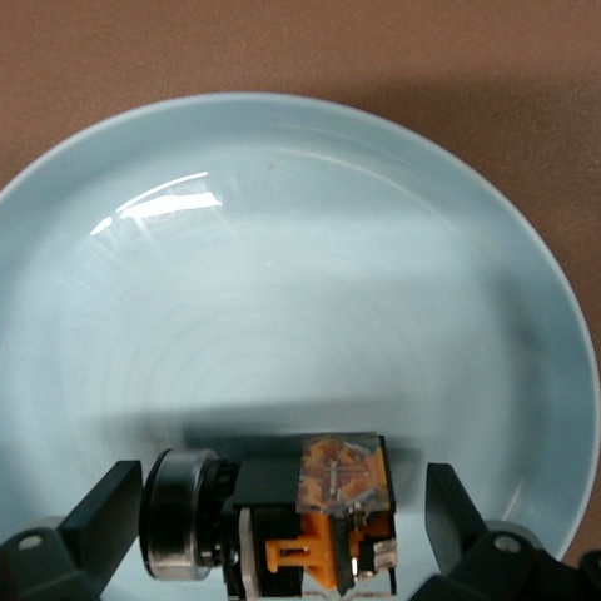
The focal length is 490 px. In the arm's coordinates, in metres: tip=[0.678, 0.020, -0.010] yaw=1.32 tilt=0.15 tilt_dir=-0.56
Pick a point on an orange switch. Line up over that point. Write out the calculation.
Orange switch: at (311, 520)
Spot straight below the gripper: (284, 489)
Error right in the image ≈ 0.012 m
Error up in the image ≈ 0.019 m (as if seen from straight overhead; perspective puts the point's pixel below the landing spot)
Image right, in the arm's axes = (cos(yaw), sin(yaw)) = (cos(1.32), sin(1.32)) = (0.248, 0.969)
Image up, in the arm's axes = (-sin(yaw), cos(yaw)) = (-0.969, 0.248)
Move = error right × image right + error up × image up = 0.012 × (0.248, 0.969) + 0.019 × (-0.969, 0.248) = (-0.015, 0.016) m
Goal = tip + move = (0.678, 0.020) + (-0.015, 0.016) = (0.663, 0.036) m
Length of the move = √((-0.015)² + 0.016²) = 0.022 m
Lined up before moving (within 0.02 m)? 0.022 ≥ 0.02, so no
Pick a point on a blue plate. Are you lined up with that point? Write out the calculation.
Blue plate: at (286, 189)
Spot straight below the gripper: (284, 489)
Error right in the image ≈ 0.006 m
Error up in the image ≈ 0.099 m
Image right, in the arm's axes = (cos(yaw), sin(yaw)) = (cos(1.32), sin(1.32)) = (0.248, 0.969)
Image up, in the arm's axes = (-sin(yaw), cos(yaw)) = (-0.969, 0.248)
Move = error right × image right + error up × image up = 0.006 × (0.248, 0.969) + 0.099 × (-0.969, 0.248) = (-0.094, 0.030) m
Goal = tip + move = (0.678, 0.020) + (-0.094, 0.030) = (0.584, 0.050) m
Length of the move = √((-0.094)² + 0.030²) = 0.099 m
Lined up (within 0.02 m)? 0.099 ≥ 0.02, so no
